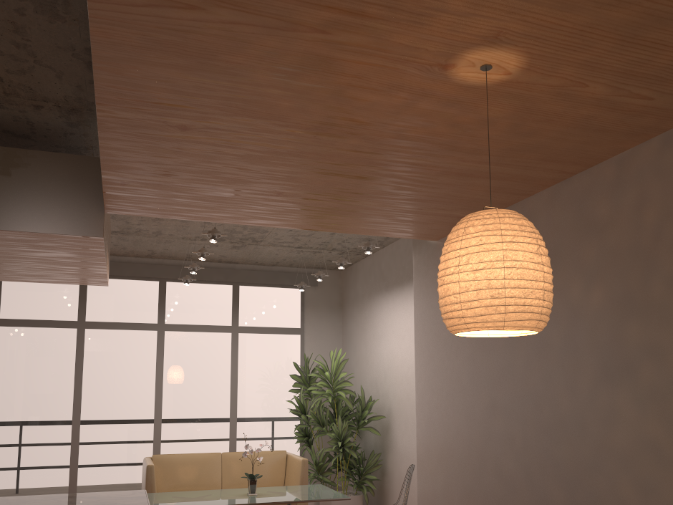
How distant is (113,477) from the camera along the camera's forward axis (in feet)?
26.4

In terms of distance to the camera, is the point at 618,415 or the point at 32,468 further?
the point at 32,468

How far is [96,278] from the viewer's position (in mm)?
5960

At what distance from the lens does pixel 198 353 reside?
874 centimetres

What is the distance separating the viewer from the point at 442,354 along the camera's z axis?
5020mm

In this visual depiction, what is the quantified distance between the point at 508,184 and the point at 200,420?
617 centimetres

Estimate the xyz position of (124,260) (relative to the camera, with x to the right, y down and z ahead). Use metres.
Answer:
(-2.90, 0.11, 8.71)

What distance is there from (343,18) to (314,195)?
1936 millimetres

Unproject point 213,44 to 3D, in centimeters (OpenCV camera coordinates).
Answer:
(-44, -74, 235)

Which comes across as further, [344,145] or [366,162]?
[366,162]

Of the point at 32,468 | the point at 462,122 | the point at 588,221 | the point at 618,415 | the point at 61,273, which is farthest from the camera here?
the point at 32,468

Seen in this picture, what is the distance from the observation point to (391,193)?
403 cm

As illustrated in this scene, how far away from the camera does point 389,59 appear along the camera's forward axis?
8.03ft

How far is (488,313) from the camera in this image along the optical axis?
2117 millimetres

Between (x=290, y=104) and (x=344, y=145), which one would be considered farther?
(x=344, y=145)

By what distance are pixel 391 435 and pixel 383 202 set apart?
4185 millimetres

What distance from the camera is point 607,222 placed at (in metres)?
3.41

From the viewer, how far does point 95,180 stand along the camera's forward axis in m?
4.48

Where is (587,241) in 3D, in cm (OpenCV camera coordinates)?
(140, -6, 354)

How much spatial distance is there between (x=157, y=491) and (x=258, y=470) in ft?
3.90

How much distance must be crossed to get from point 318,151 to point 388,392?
16.3ft

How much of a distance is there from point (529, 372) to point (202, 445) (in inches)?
229

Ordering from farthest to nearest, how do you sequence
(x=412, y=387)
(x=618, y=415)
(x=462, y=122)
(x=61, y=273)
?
(x=412, y=387), (x=61, y=273), (x=618, y=415), (x=462, y=122)
